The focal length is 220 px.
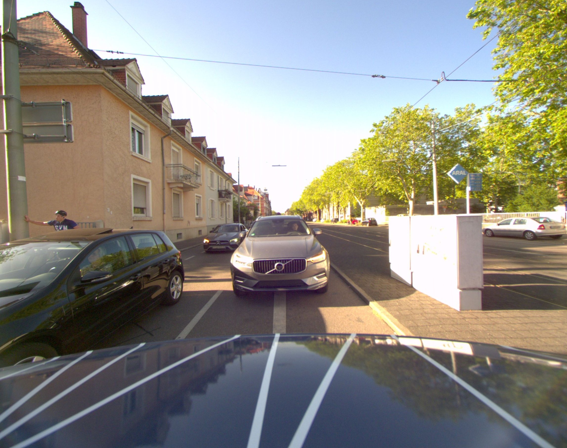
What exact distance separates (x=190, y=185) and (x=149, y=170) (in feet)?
11.2

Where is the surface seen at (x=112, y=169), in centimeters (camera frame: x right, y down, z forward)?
(-751, -241, 963)

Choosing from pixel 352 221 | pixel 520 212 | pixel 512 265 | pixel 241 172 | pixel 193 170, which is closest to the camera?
pixel 512 265

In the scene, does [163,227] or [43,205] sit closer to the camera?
[43,205]

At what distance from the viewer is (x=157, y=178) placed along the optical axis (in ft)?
43.2

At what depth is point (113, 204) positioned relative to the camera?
967cm

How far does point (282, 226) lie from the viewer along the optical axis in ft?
18.9

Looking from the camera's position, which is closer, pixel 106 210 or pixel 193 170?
pixel 106 210

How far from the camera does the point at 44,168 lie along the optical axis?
890 cm

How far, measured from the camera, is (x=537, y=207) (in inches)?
850

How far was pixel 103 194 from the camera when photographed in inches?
359

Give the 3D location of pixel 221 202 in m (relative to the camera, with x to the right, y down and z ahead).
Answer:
(-7.54, -2.66, 26.96)

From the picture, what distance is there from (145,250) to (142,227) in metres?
9.28

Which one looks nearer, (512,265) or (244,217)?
(512,265)

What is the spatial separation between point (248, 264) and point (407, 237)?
3.16 m

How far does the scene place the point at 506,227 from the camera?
1547 centimetres

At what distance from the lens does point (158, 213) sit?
13271mm

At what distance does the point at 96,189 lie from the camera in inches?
354

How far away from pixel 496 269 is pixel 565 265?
2.19 meters

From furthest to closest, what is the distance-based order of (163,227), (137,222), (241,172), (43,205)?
(241,172) → (163,227) → (137,222) → (43,205)

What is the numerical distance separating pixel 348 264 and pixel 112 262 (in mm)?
6340

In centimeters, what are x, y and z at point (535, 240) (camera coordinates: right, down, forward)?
(1516, 97, 1399)

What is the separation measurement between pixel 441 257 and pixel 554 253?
974 cm
